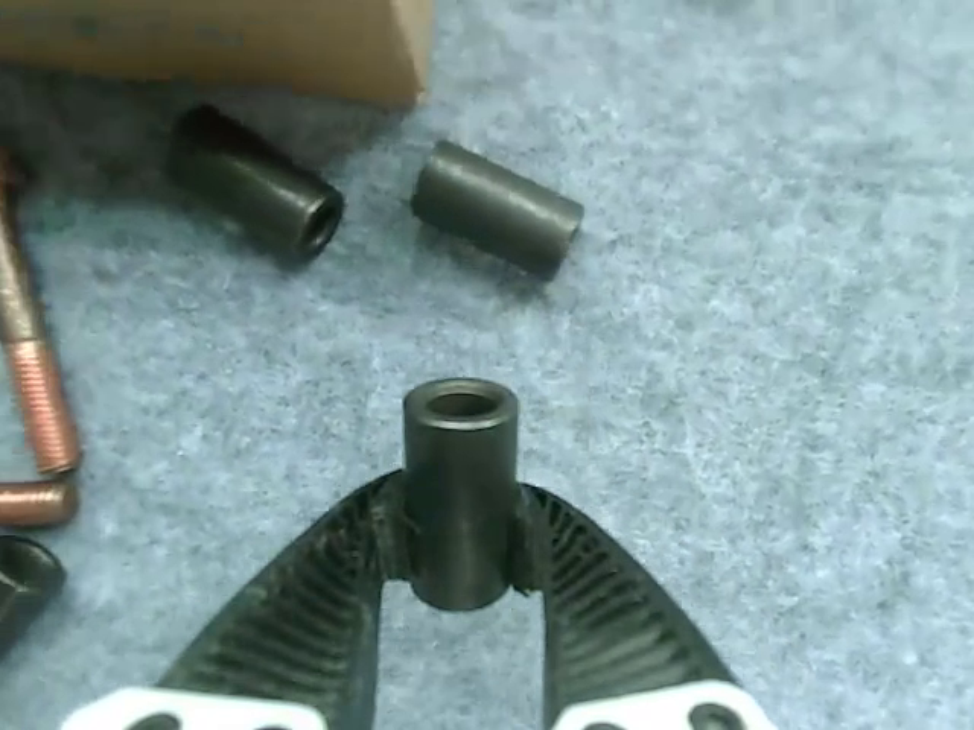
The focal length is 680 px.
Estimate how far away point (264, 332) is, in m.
0.158
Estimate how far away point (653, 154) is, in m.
0.159
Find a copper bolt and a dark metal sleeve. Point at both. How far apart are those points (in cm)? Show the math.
Copper bolt: at (32, 502), depth ≈ 15.1 cm
Dark metal sleeve: at (467, 196), depth ≈ 14.5 cm
Difference across the image ≈ 11.7 cm
Depth difference = 15.1 - 14.5 = 0.6 cm
Distance = sqrt(difference across the image^2 + depth difference^2) = sqrt(11.7^2 + 0.6^2) = 11.7 cm
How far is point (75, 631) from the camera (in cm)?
15.7
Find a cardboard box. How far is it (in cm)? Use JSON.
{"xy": [353, 49], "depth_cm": 13.0}
